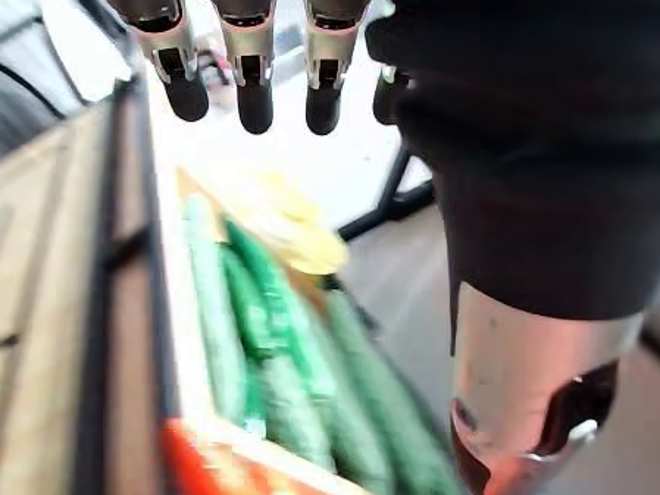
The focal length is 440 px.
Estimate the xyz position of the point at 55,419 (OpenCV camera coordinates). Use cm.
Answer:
(-6.5, 4.1, 10.3)

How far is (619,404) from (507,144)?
1.116ft

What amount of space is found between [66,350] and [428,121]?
0.361 ft

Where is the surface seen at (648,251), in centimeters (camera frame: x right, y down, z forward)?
(4.1, 0.0, 6.0)

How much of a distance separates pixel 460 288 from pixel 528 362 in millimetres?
16

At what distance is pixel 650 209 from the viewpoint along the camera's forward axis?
55 mm

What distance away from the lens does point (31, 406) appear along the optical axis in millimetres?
109

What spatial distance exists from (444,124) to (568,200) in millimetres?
18

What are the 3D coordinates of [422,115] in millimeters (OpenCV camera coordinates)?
(13, -19, 65)

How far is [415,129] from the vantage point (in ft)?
0.222

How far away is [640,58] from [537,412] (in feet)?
0.214

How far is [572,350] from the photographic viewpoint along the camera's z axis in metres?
0.072

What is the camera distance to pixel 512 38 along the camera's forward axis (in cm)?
4.9

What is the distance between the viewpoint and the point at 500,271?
0.070 metres

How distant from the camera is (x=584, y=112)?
5.0 centimetres

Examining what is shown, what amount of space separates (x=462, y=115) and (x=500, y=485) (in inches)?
3.60

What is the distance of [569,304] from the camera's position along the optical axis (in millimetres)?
68

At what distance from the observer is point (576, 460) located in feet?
1.025
